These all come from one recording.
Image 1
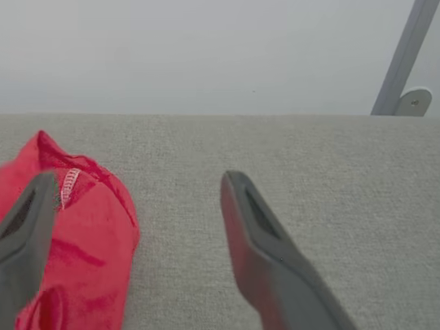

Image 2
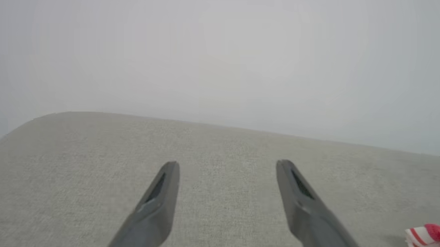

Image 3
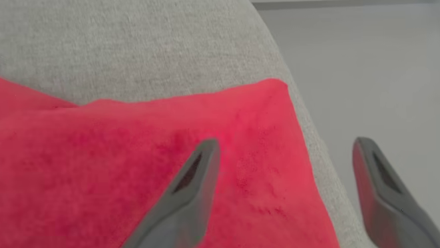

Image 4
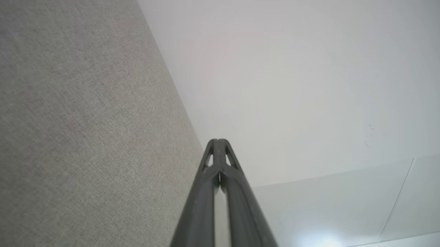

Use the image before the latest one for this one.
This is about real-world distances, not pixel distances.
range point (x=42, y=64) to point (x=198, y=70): 11.0 cm
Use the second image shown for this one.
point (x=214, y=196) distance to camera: 26.2 cm
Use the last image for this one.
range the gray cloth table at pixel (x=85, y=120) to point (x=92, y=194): 7.0 cm
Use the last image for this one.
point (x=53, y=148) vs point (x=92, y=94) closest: point (x=53, y=148)
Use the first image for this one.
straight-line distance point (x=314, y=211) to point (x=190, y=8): 28.3 cm
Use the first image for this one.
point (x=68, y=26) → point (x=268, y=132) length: 27.2 cm
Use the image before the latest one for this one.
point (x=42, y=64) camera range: 25.7 cm
